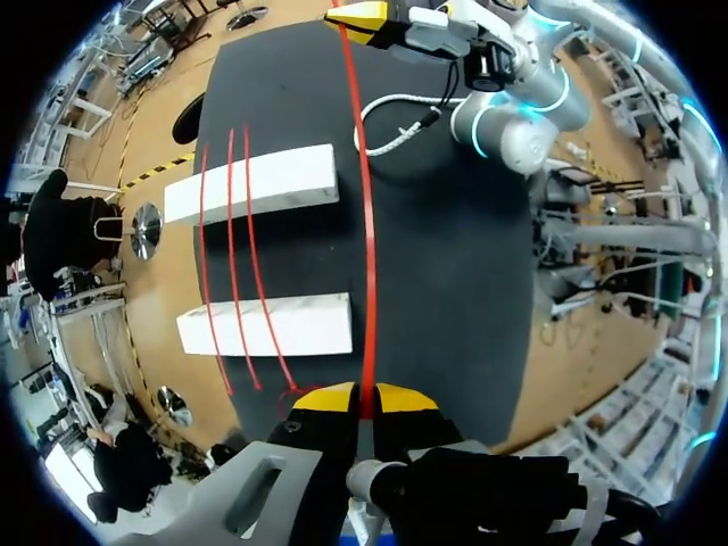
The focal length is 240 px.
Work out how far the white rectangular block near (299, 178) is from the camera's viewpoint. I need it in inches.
Looks like 11.0 in.
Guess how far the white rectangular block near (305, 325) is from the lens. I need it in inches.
Close to 12.0 in.
